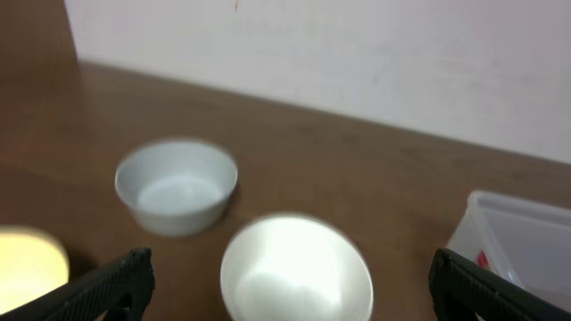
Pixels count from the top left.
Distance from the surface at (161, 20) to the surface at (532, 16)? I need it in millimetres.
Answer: Straight line: 646 mm.
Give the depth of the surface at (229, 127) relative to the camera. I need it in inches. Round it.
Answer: Depth: 19 in.
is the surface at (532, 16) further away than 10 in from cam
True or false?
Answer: true
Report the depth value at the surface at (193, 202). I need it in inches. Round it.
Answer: 13 in from the camera.
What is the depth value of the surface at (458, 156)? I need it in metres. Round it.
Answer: I'd say 0.54 m.
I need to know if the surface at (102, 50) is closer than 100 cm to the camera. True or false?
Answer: true
